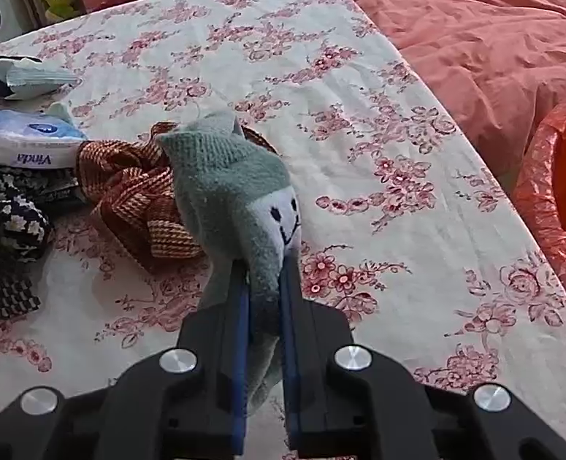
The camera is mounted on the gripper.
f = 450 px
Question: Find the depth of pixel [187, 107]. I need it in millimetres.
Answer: Approx. 277 millimetres

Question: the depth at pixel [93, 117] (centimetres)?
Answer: Approx. 28.3 centimetres

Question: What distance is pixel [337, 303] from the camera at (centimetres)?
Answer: Approx. 17.6 centimetres

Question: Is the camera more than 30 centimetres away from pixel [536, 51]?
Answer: Yes

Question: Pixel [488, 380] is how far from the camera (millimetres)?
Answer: Approx. 146 millimetres

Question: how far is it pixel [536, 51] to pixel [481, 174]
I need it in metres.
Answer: Approx. 0.704 metres

